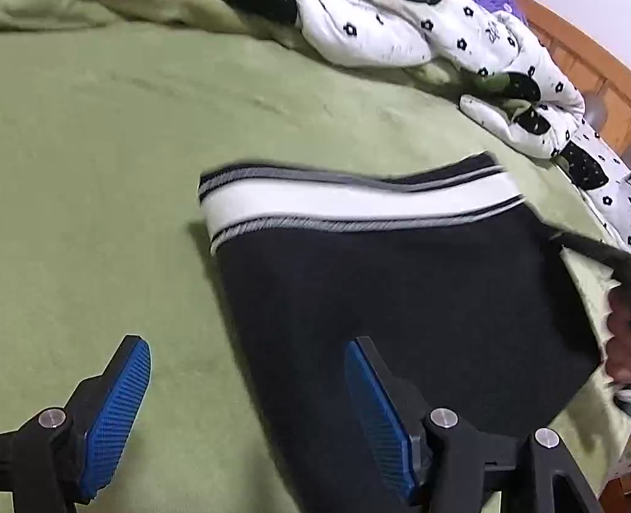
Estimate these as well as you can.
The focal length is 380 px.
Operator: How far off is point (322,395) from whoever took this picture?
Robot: 20.0 cm
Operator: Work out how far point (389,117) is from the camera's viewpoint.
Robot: 54.8 cm
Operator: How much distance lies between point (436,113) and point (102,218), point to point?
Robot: 62.1 cm
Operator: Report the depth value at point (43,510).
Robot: 4.1 cm
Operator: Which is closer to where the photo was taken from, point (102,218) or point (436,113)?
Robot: point (102,218)
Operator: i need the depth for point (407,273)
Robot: 26.7 cm
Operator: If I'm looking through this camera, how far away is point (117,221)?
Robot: 25.1 cm
